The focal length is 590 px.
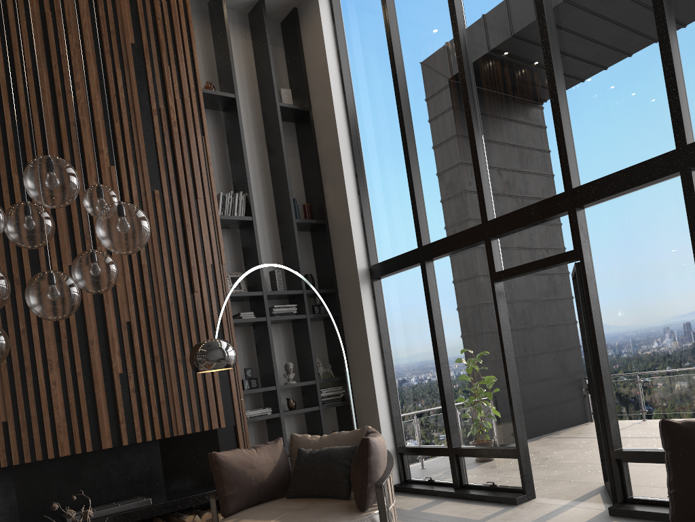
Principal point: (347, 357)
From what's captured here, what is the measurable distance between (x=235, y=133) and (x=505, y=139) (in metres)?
2.99

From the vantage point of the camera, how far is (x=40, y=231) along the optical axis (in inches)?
118

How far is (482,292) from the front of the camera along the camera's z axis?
558 centimetres

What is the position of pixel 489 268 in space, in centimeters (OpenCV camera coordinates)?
(128, -81, 535)

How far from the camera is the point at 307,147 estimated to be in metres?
7.11

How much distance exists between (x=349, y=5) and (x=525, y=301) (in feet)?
15.9

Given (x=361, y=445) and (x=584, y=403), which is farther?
(x=584, y=403)

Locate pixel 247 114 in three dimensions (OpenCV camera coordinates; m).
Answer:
(-1.16, -2.82, 6.90)

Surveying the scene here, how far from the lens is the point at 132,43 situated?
5.67m

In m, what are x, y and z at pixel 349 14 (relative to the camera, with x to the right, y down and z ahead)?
(0.02, -3.89, 6.74)

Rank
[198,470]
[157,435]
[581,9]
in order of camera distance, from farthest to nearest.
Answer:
[198,470], [157,435], [581,9]

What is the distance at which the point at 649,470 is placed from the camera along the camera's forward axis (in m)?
4.44

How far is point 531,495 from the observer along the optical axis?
5312 millimetres

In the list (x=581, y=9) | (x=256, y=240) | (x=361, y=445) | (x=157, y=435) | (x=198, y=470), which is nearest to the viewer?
(x=361, y=445)

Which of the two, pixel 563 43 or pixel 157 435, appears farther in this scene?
pixel 157 435

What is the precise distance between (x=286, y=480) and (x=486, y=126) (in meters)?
3.59

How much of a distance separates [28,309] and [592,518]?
4779mm

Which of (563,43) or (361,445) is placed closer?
(361,445)

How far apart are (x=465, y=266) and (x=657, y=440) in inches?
90.8

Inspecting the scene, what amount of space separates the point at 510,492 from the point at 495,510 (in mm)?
386

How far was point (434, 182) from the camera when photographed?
5.93m

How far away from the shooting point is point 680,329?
4.19 m

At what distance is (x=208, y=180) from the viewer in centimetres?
599
